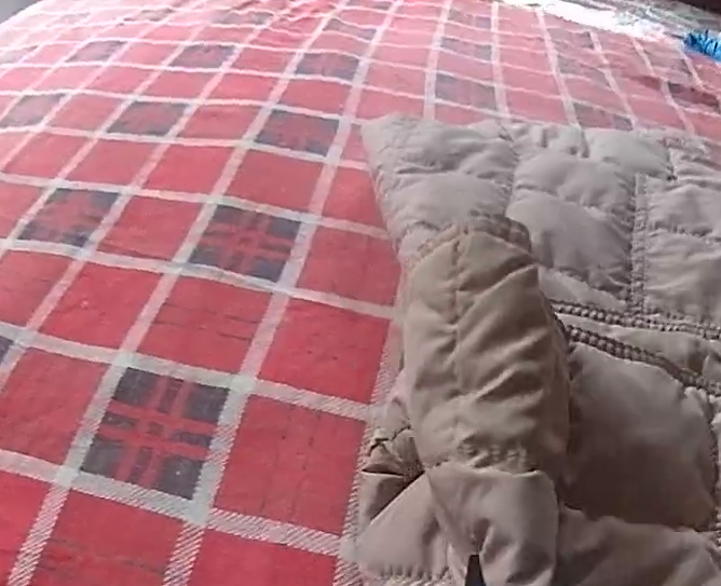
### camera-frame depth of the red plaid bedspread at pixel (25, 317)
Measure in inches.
approx. 9.7 inches

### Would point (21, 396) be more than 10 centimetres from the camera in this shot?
yes

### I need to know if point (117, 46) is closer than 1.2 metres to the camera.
yes

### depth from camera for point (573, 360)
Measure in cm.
approx. 18.7 centimetres

